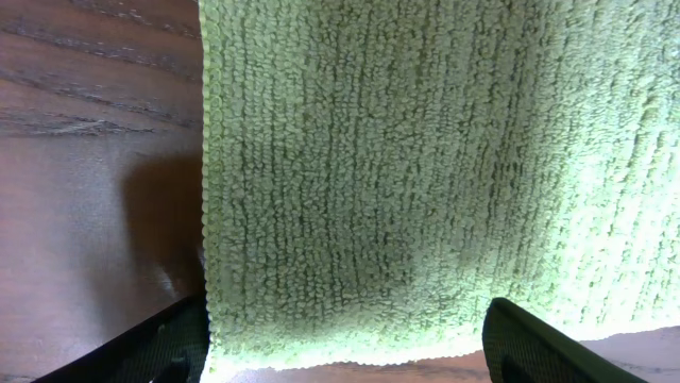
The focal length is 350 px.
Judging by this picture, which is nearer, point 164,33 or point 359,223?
point 164,33

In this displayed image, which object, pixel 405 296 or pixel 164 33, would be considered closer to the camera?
pixel 164 33

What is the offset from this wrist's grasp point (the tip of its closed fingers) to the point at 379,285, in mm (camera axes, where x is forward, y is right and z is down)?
(6, 12, -6)

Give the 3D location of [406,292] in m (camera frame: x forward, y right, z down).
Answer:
(0.101, 0.019, 0.029)

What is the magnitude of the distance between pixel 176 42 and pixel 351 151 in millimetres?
48

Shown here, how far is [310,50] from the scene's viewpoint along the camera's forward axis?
8.3 centimetres

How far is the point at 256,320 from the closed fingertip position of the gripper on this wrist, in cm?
2.3

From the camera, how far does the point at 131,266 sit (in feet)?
0.296

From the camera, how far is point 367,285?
101 millimetres

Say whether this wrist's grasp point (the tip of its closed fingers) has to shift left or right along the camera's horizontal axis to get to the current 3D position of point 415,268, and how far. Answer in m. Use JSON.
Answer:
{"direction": "right", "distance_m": 0.022}

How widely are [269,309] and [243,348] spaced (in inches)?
0.53

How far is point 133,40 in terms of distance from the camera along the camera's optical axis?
0.248ft

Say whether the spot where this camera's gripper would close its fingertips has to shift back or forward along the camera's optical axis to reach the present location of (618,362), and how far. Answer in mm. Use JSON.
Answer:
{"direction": "forward", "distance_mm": 56}

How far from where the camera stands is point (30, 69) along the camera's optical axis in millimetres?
73

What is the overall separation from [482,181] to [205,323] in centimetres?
8.7

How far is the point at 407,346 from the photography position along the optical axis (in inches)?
4.11

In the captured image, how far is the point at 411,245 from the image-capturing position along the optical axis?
99 mm

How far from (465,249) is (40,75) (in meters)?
0.111

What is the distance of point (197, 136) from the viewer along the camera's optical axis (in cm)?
8.6

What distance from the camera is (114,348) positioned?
0.064m

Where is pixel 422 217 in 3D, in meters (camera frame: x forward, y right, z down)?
(0.098, 0.023, 0.007)

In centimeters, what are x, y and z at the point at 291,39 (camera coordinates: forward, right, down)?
(8.1, -1.2, -3.6)

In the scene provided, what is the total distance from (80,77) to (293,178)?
53 mm

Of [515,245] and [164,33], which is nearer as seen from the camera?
[164,33]

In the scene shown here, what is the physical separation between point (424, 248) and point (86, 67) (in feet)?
0.308
